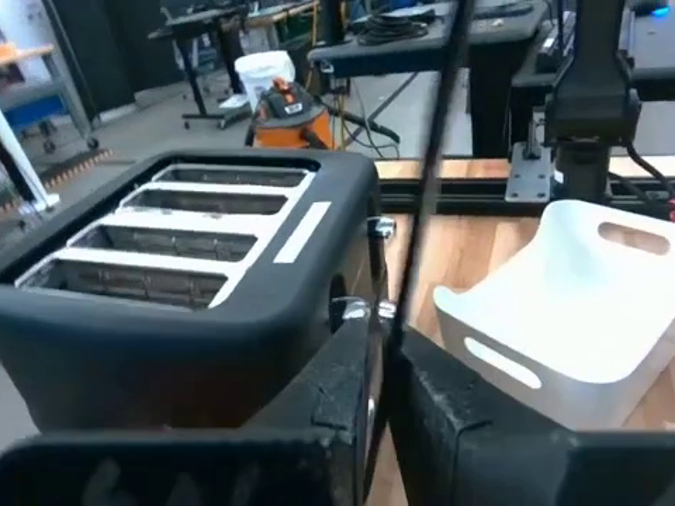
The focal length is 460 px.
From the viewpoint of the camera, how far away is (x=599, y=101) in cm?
45.7

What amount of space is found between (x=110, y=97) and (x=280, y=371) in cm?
570.0

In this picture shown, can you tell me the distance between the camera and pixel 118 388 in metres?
0.24

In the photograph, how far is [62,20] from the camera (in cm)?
460.5

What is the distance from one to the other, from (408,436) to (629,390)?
0.27m

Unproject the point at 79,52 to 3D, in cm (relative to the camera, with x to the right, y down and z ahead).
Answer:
(-271.9, -211.0, 474.3)

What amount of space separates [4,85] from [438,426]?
16.378 feet

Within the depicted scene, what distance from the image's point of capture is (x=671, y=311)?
0.29 metres

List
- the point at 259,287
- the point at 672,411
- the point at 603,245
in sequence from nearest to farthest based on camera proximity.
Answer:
1. the point at 259,287
2. the point at 672,411
3. the point at 603,245

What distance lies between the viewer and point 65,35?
4624mm

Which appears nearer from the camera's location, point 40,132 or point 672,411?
point 672,411

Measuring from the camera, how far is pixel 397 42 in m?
0.98

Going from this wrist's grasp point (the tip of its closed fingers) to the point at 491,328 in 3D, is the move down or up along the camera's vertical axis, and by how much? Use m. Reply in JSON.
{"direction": "down", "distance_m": 0.030}

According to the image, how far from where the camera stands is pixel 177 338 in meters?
0.22

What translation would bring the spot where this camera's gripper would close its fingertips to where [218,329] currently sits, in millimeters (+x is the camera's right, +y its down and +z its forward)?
(-65, 16, 105)

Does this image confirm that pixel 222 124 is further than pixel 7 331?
Yes

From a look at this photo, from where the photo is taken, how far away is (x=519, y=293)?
0.40 m

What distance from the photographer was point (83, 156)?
4169 mm

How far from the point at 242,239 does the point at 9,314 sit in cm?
13.5

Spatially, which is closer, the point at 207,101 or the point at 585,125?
the point at 585,125

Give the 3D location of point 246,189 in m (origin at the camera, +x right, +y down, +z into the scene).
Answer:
(-0.072, -0.050, 0.360)

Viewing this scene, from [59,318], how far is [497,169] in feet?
1.99

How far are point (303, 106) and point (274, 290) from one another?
2.69m

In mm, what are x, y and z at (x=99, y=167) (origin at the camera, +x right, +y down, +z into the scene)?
(-2073, -740, 3923)

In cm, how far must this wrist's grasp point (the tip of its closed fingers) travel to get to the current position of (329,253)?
15.9

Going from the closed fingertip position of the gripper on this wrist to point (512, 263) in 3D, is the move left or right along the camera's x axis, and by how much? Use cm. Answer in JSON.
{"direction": "right", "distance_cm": 14.2}

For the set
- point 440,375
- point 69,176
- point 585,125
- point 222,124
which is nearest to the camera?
point 440,375
